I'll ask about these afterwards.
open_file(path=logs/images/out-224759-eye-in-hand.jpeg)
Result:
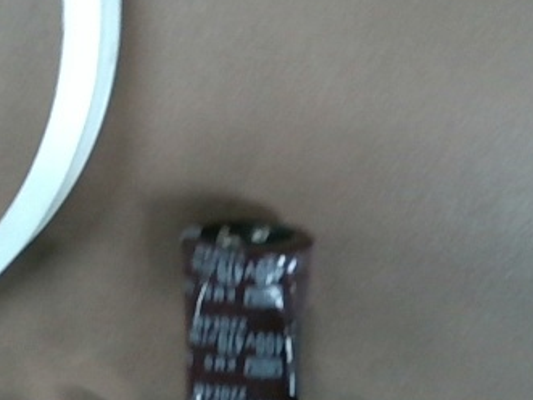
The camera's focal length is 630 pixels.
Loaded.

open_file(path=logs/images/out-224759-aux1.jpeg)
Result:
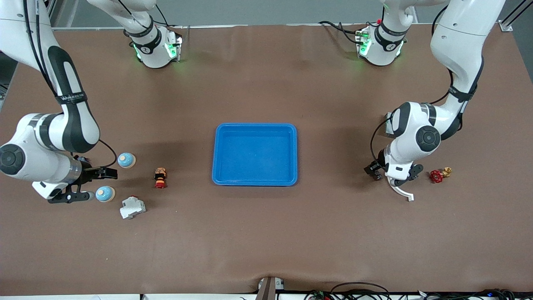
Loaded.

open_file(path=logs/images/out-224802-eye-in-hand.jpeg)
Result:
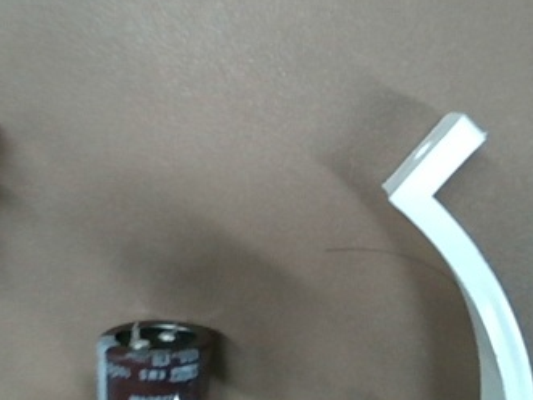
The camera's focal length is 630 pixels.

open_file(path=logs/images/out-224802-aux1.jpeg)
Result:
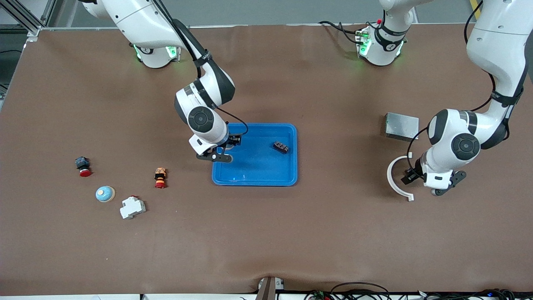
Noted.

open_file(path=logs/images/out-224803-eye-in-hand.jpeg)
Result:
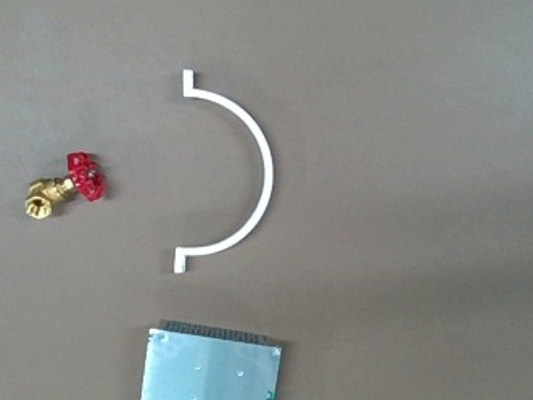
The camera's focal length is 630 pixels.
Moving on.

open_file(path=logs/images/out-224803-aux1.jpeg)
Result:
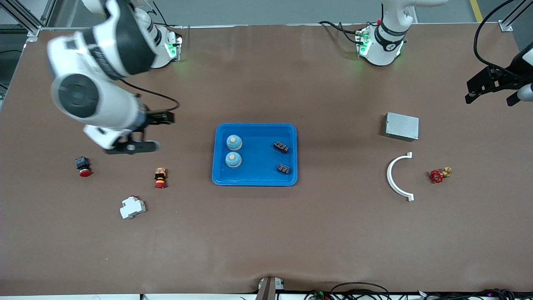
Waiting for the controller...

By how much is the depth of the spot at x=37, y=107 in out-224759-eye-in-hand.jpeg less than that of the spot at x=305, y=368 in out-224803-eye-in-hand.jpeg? 50.3 centimeters
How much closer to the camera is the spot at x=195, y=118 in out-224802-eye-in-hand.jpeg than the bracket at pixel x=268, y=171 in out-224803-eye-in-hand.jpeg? 44.4 centimeters
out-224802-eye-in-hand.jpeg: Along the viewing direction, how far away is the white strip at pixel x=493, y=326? 15.1 centimeters
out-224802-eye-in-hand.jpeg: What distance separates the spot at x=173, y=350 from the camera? 15.6 centimeters
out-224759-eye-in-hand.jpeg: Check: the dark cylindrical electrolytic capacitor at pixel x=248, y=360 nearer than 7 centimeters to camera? No
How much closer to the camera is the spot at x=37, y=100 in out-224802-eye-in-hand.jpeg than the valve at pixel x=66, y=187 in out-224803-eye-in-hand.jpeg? 42.5 centimeters
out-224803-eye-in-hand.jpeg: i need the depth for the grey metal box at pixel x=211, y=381 60.8 centimeters
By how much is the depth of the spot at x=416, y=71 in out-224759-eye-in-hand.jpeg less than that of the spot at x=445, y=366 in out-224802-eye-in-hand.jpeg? 2.5 centimeters
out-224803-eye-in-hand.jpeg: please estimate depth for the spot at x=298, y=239 63.7 centimeters
